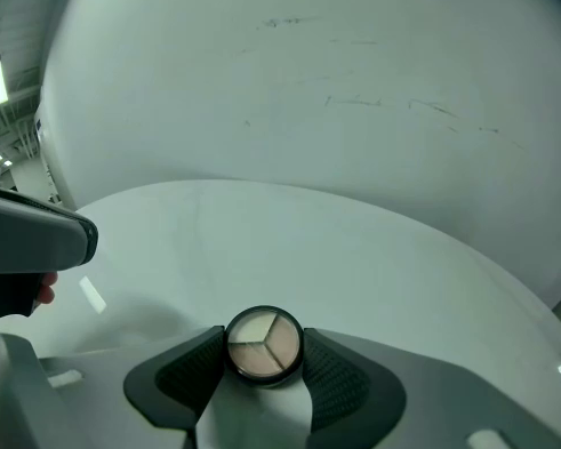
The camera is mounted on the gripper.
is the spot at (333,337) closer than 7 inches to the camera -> yes
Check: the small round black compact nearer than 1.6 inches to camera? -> no
